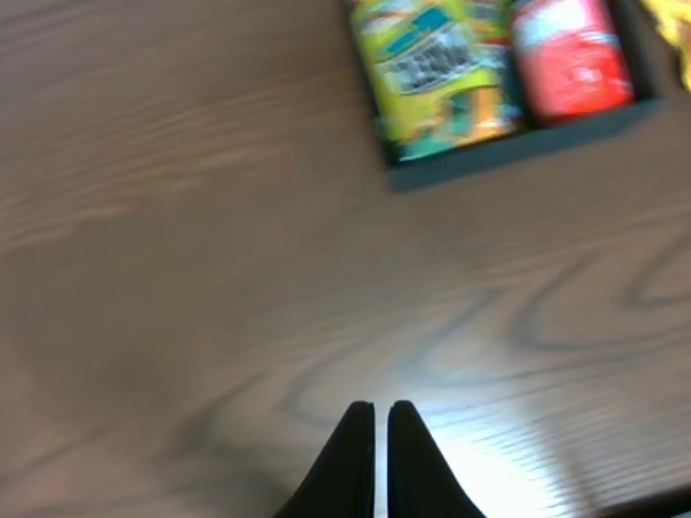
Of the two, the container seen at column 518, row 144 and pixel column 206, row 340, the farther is pixel column 206, row 340.
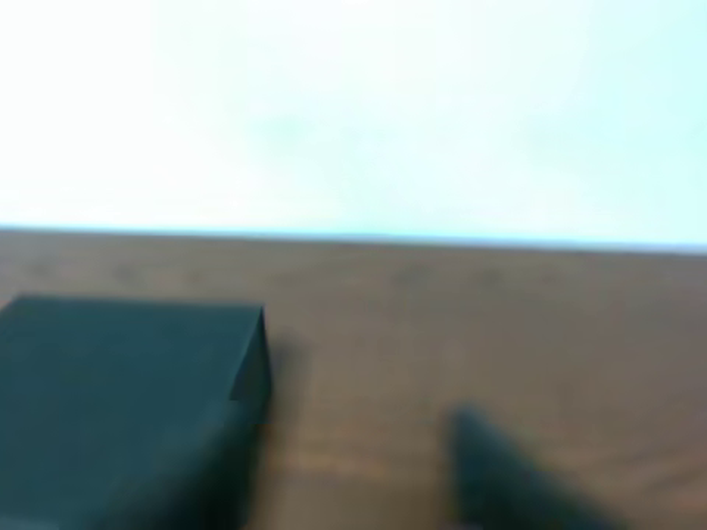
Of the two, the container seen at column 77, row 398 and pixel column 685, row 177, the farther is pixel column 685, row 177.
